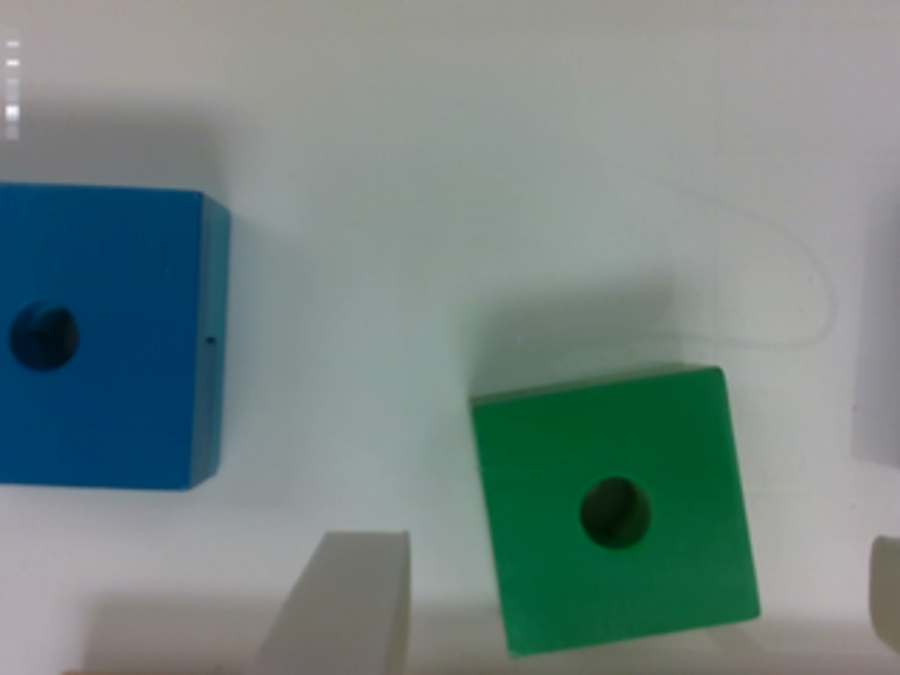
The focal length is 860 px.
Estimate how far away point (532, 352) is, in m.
0.229
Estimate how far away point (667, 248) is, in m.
0.229
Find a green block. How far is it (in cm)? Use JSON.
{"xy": [620, 535], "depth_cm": 20.9}
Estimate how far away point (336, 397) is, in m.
0.228
